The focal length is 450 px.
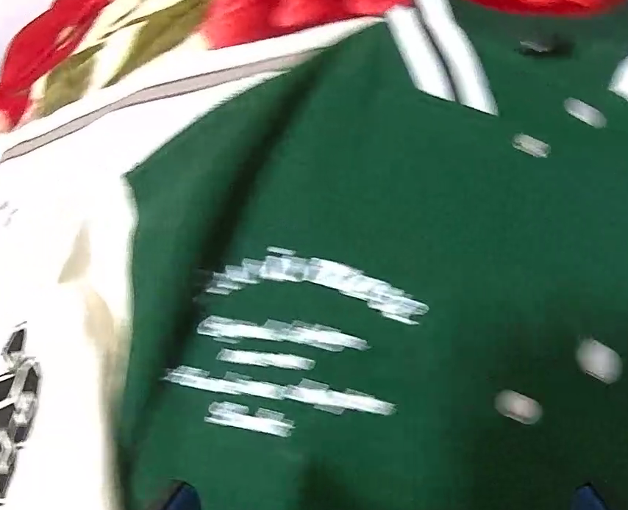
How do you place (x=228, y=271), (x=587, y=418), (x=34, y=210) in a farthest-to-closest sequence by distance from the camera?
(x=34, y=210), (x=228, y=271), (x=587, y=418)

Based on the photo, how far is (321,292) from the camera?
7.47 inches

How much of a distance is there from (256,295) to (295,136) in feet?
0.31

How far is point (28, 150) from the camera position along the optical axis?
0.42 metres

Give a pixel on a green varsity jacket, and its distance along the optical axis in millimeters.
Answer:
(454, 263), 175 millimeters

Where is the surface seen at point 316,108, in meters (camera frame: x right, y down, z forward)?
(-0.001, -0.084, 0.247)

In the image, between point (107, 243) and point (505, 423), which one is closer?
point (505, 423)

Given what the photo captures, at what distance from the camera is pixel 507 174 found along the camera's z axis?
0.617 ft

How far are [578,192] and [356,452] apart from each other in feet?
0.47

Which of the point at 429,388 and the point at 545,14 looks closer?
the point at 429,388

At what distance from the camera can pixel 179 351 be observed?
7.94 inches

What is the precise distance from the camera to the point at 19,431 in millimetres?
214

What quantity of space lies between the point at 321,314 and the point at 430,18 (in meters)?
0.21

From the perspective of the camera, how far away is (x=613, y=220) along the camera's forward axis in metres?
0.16

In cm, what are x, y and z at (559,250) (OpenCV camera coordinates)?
(9.7, -0.5, 16.1)

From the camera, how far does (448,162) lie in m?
0.20

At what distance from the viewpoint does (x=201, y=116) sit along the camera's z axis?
29.0cm
